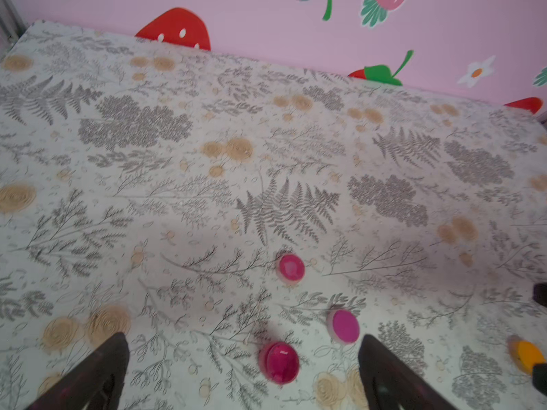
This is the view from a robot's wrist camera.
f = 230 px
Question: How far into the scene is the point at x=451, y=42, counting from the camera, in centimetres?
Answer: 49.9 centimetres.

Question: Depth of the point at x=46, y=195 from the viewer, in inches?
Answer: 9.4 inches.

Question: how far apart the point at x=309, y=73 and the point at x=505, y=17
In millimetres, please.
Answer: 353 millimetres.

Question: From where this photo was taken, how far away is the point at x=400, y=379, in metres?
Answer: 0.074 metres.

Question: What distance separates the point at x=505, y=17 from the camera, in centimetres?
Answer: 47.6 centimetres.

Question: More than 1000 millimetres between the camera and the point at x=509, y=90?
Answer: No.

